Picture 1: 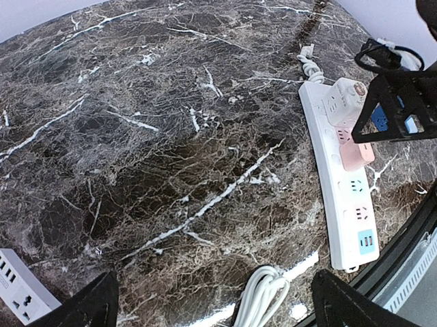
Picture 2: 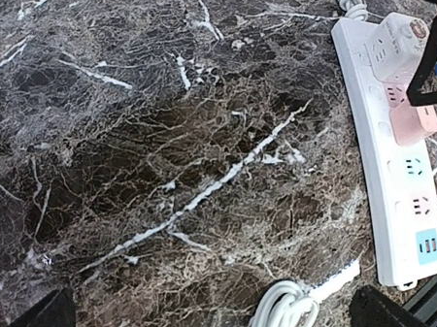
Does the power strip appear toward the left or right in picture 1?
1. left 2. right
2
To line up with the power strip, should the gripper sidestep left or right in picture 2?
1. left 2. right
2
